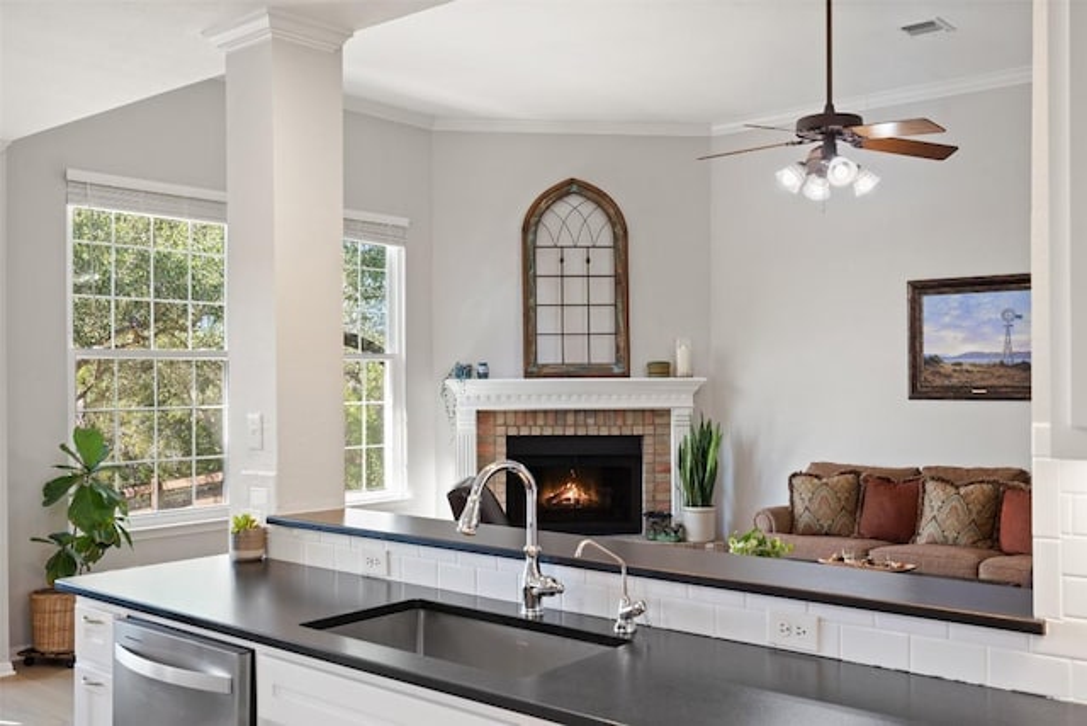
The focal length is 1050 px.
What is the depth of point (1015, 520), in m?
5.80
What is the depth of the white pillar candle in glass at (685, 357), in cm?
754.3
